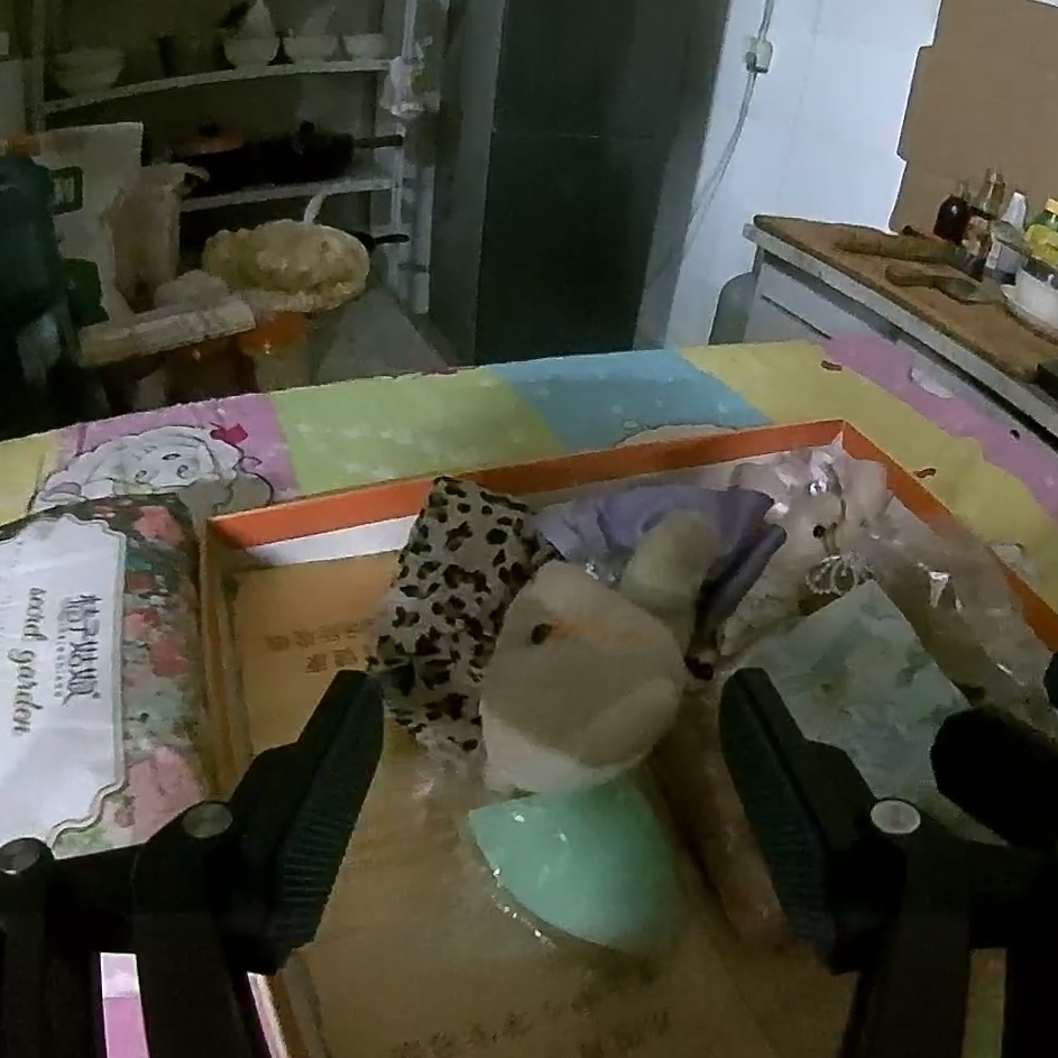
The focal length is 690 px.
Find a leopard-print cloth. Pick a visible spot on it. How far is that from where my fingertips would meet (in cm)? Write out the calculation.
Where the fingertips would meet: at (555, 681), depth ≈ 13.1 cm
Leopard-print cloth: at (458, 613), depth ≈ 19.2 cm
Forward = object depth - fingertip depth = 19.2 - 13.1 = 6.1 cm
Right of the fingertips ≈ -2.8 cm
Down from the fingertips ≈ -0.3 cm
Straight-line distance = √(forward² + right² + down²) = √(6.1² + (-2.8)² + (-0.3)²) = 6.7 cm
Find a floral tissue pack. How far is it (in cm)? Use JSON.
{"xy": [48, 697], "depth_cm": 12.4}
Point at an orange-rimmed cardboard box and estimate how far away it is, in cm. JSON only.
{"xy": [531, 475], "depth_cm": 26.4}
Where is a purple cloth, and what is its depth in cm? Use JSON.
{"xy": [614, 516], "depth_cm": 17.7}
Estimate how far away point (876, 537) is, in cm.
22.9
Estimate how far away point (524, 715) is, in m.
0.131
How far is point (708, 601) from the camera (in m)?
0.165
